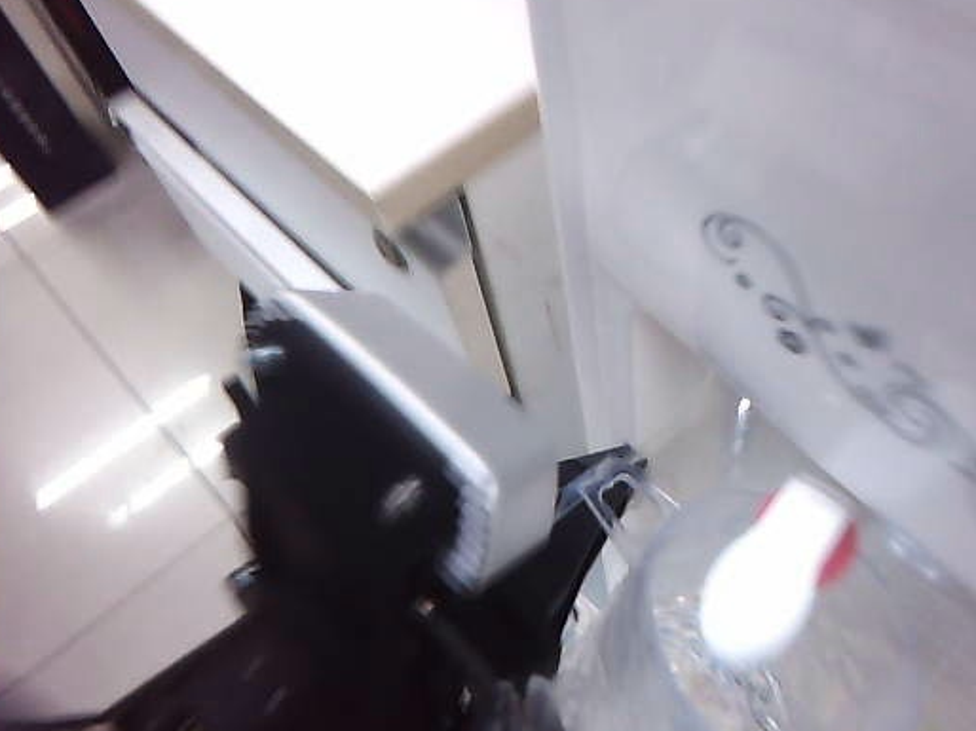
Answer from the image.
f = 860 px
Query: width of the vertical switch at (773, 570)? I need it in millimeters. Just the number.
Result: 21
